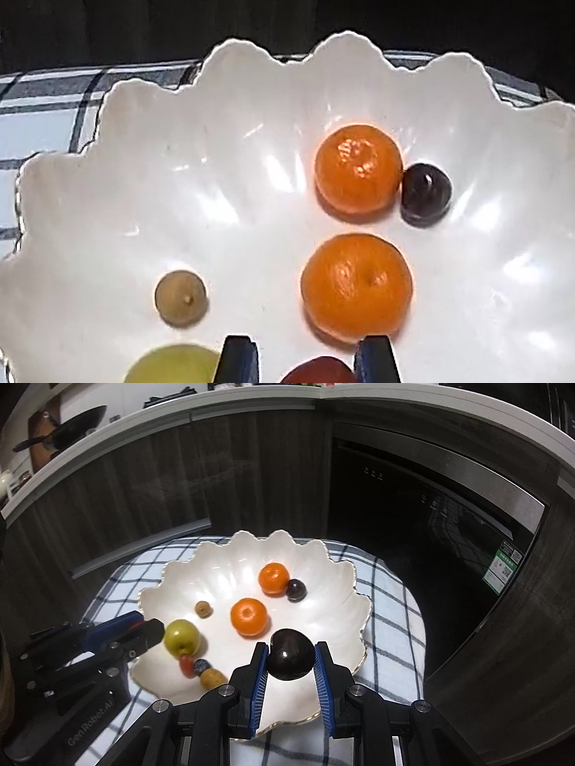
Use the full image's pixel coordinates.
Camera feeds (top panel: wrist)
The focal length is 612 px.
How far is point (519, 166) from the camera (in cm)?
29.5
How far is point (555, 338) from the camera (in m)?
0.258
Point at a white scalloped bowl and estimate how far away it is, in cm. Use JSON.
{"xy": [571, 240], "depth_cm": 27.3}
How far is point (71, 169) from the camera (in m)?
0.251
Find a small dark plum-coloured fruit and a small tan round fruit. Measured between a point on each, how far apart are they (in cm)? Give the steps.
Small dark plum-coloured fruit: pixel (424, 192), depth ≈ 29.8 cm
Small tan round fruit: pixel (181, 297), depth ≈ 25.1 cm
Offset in the image plane ≈ 12.0 cm
Depth offset = 29.8 − 25.1 = 4.7 cm
Distance = √(offset in the image plane² + depth offset²) = √(12.0² + 4.7²) = 12.9 cm
